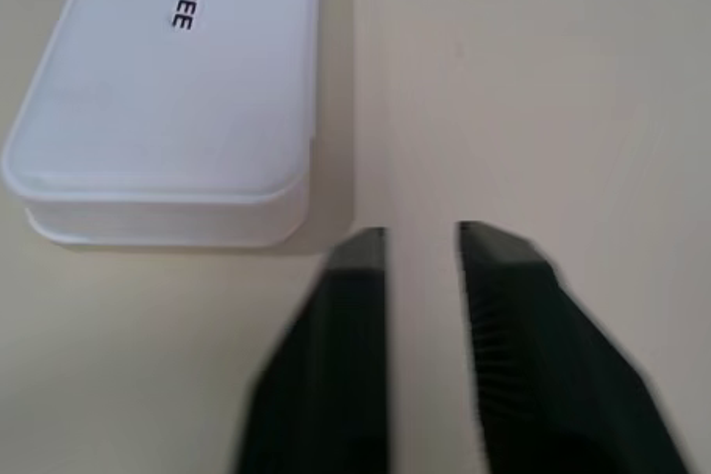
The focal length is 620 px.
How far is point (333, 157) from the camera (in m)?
0.185
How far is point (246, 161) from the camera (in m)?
0.145
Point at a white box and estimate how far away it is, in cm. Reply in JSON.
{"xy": [163, 132], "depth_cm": 14.8}
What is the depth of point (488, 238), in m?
0.088
